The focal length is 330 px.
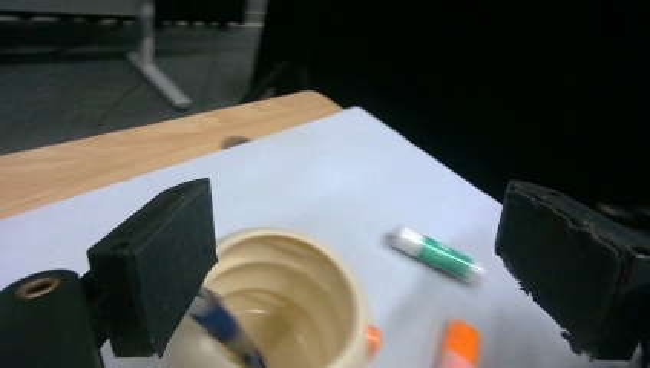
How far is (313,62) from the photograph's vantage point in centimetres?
147.1

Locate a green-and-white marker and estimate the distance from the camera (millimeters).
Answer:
[437, 253], 344 millimeters

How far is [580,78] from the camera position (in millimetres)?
902

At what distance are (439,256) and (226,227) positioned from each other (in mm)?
215

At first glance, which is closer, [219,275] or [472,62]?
[219,275]

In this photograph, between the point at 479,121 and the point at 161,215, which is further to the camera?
the point at 479,121

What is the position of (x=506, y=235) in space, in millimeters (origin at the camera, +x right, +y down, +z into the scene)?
(49, 14, 89)

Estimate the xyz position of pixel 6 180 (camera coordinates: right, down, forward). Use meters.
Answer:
(-0.281, -0.004, 0.292)

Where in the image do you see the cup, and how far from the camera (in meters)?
(292, 299), 0.233 meters

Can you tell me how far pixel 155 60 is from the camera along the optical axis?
172.6 centimetres

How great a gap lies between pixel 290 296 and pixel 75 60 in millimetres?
1805

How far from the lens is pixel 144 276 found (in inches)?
2.43

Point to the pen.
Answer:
(226, 325)

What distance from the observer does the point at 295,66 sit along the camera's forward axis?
1502 millimetres

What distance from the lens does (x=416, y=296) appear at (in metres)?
0.320

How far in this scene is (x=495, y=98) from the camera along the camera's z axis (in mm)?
1047

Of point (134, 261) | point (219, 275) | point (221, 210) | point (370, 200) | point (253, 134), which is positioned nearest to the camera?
point (134, 261)

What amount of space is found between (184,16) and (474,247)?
2.344 meters

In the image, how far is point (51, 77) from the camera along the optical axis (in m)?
1.359

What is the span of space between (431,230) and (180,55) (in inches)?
74.58
